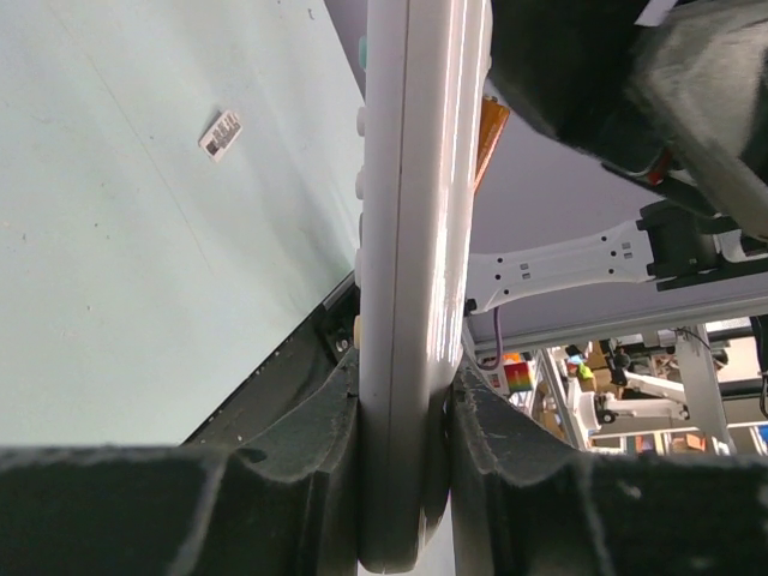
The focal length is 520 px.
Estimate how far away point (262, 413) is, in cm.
46.6
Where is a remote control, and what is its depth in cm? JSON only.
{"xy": [414, 216], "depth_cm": 9.0}
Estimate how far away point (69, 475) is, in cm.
3.3
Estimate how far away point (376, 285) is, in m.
0.09
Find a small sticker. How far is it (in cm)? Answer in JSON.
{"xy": [221, 133], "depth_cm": 49.5}
